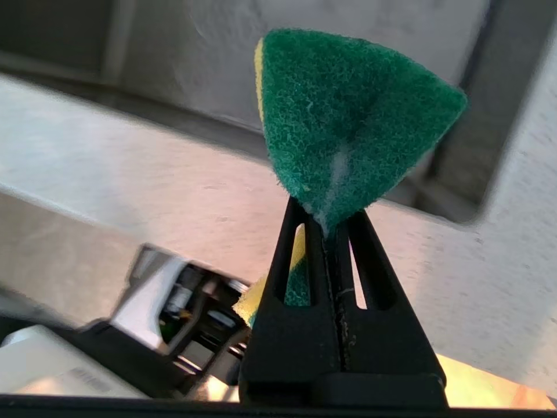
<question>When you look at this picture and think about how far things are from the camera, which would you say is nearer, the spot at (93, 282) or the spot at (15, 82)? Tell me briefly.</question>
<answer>The spot at (15, 82) is the nearer one.</answer>
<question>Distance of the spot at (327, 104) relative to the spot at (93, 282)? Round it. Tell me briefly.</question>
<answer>About 153 centimetres apart.</answer>
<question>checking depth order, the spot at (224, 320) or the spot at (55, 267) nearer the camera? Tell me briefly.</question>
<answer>Looks like the spot at (224, 320).</answer>
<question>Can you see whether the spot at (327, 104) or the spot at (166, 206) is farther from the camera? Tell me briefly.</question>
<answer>The spot at (166, 206) is farther.</answer>
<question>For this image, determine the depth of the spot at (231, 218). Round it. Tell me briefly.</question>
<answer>32 centimetres or so.</answer>
